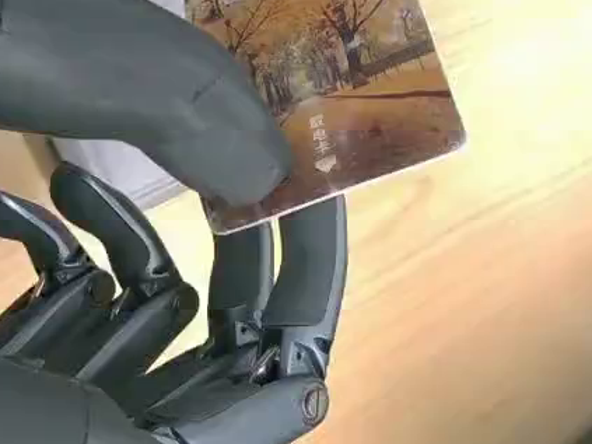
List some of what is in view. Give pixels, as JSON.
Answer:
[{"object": "card", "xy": [323, 60]}]

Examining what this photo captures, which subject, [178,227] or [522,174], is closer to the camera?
[178,227]

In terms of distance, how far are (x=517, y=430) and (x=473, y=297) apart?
0.111 meters

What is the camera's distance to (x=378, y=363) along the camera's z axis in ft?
1.069

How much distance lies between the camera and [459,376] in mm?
363

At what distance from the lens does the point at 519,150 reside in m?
0.360

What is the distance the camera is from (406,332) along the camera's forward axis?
0.334 m

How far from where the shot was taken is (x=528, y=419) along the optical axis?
0.404 metres

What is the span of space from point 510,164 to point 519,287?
0.262 ft

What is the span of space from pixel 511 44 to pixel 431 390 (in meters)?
0.200

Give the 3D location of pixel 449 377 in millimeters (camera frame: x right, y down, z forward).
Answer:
(92, 93, 359)

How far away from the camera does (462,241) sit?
347 mm

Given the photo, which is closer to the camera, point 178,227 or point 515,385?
point 178,227

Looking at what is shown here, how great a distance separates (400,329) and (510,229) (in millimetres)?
97

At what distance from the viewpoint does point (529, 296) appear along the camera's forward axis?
38.8 cm

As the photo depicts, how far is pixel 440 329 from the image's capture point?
34.9cm

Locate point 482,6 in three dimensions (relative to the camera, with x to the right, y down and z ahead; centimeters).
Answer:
(9.6, -11.1, 32.4)
